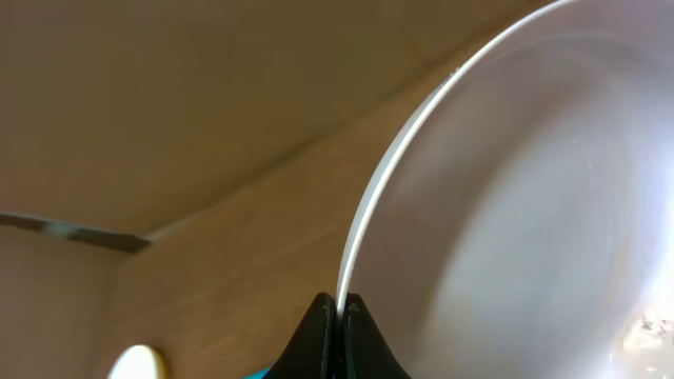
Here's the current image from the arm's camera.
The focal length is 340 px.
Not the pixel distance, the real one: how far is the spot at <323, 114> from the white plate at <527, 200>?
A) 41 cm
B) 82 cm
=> A)
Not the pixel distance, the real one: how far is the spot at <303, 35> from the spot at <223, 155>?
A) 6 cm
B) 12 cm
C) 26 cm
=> C)
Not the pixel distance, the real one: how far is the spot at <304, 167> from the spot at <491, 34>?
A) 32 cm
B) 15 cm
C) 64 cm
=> A)
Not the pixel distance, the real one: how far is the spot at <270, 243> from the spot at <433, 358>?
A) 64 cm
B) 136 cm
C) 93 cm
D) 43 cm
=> D)
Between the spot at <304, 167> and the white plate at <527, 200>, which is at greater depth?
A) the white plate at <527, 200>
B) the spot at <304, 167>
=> B)
